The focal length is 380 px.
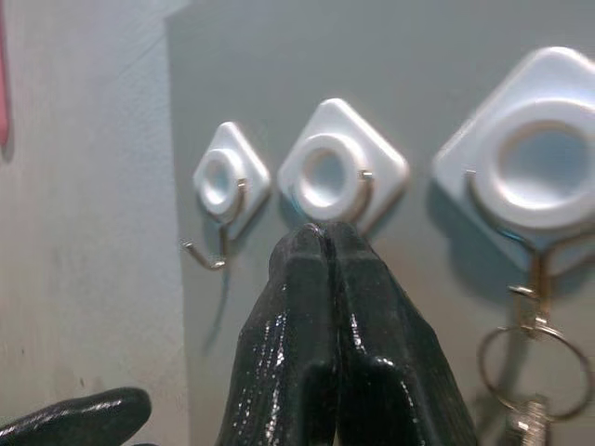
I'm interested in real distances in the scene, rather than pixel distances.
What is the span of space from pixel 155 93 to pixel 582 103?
208 millimetres

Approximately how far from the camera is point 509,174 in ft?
0.293

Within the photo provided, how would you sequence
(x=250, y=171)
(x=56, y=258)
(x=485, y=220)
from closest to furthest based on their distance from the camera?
(x=485, y=220)
(x=250, y=171)
(x=56, y=258)

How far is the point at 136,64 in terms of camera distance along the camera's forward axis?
0.234 m

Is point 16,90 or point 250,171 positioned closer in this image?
point 250,171

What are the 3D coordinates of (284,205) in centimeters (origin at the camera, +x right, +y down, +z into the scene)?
(-0.5, -0.4, 14.9)

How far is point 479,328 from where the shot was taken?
98mm

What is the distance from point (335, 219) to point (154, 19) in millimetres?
168

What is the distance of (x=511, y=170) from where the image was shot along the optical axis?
0.291ft

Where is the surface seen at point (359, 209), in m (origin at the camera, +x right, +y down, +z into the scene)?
(0.020, -0.002, 0.122)

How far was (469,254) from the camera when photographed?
100 millimetres

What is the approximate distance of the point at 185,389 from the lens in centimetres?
22.4

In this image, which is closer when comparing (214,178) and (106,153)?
(214,178)

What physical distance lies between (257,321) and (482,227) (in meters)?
0.065

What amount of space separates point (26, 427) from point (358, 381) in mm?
151

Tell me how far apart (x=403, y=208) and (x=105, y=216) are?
0.841 feet

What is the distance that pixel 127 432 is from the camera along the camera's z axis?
0.526ft

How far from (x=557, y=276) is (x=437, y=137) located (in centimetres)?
4.5

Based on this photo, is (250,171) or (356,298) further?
(250,171)

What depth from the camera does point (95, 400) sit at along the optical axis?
0.159 m

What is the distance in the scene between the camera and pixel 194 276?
20.3 cm

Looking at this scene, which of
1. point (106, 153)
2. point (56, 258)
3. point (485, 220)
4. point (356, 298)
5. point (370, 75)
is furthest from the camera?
point (56, 258)

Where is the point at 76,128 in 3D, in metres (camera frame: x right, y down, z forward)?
(-0.186, -0.073, 0.319)
